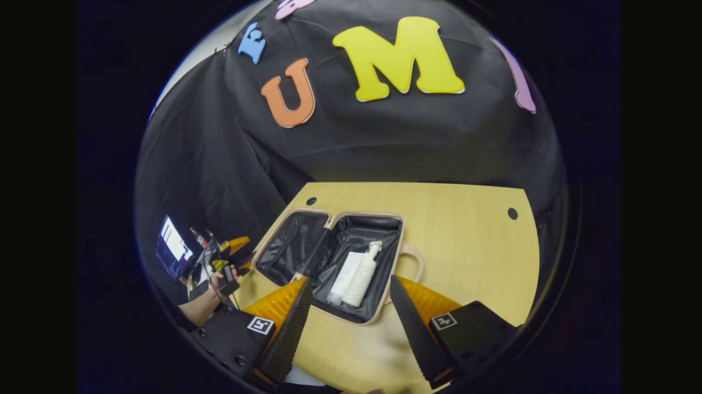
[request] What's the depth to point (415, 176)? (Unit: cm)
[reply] about 72.8 centimeters
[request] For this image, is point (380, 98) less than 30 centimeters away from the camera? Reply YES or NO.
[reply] NO
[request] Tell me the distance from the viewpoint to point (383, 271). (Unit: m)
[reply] about 0.442 meters
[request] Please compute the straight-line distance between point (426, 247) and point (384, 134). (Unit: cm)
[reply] about 46.6 centimeters
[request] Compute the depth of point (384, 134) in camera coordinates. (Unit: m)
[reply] about 0.647 meters
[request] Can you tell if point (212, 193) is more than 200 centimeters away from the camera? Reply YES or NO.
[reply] NO
